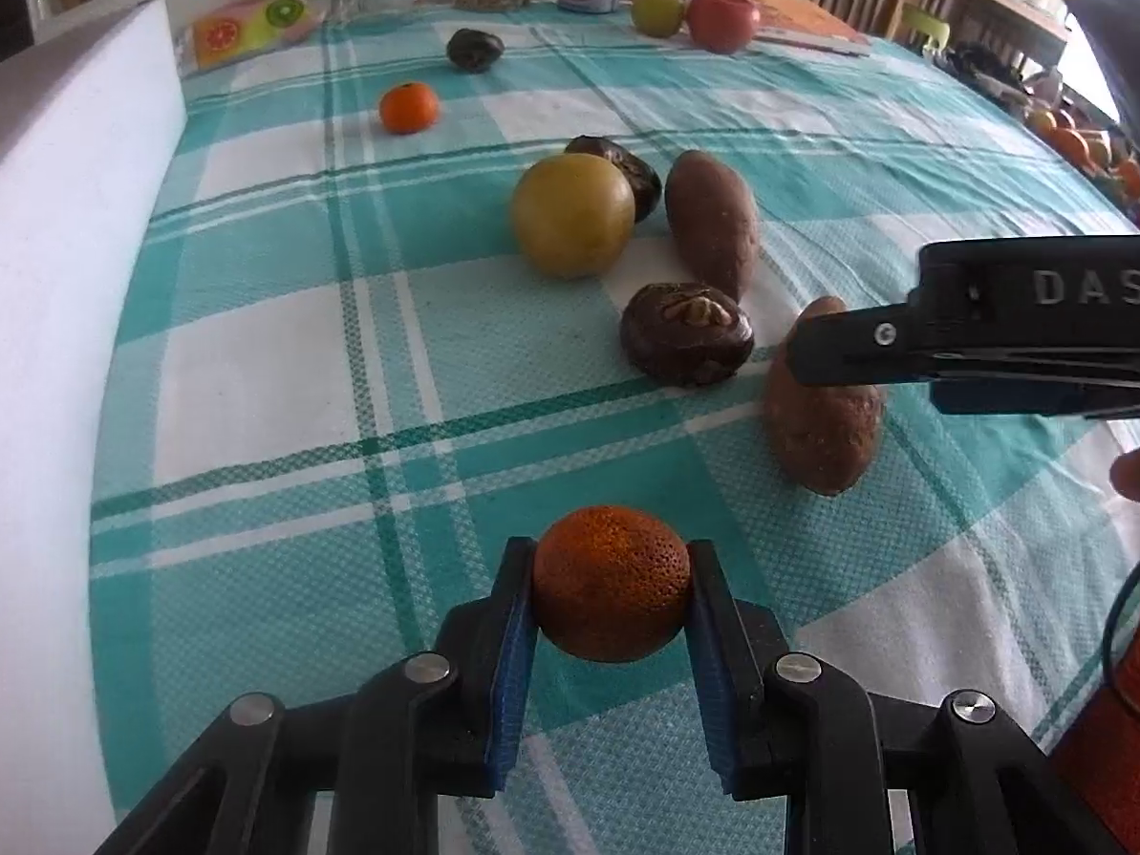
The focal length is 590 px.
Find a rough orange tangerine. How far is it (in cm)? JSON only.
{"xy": [611, 584], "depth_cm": 10.2}
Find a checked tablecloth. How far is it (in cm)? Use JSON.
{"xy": [251, 383], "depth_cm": 17.9}
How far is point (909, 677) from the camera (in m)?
0.14
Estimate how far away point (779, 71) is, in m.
0.47
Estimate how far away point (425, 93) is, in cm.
29.0
